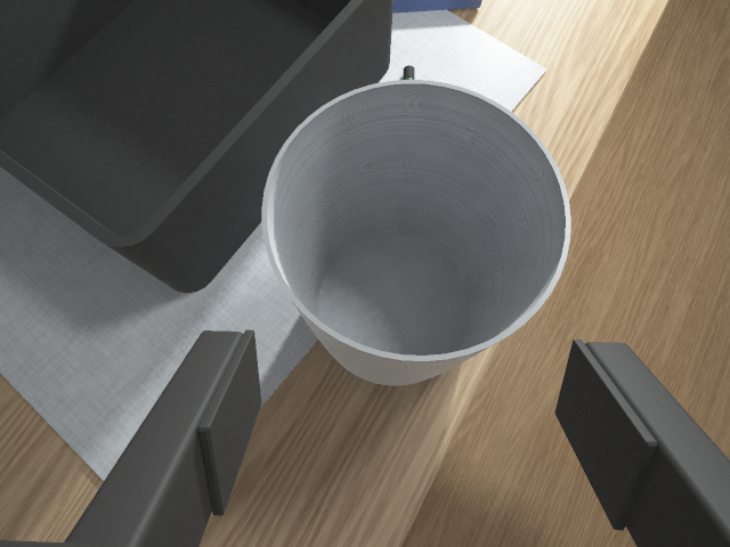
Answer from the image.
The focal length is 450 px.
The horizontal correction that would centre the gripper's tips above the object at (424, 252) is 0.08 meters.
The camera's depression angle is 72 deg.
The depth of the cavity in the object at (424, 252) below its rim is 0.18 meters.
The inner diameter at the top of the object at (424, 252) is 0.13 meters.
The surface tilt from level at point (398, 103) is 90 deg.
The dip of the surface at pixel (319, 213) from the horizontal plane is 89 deg.
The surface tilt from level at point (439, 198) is 89 deg.
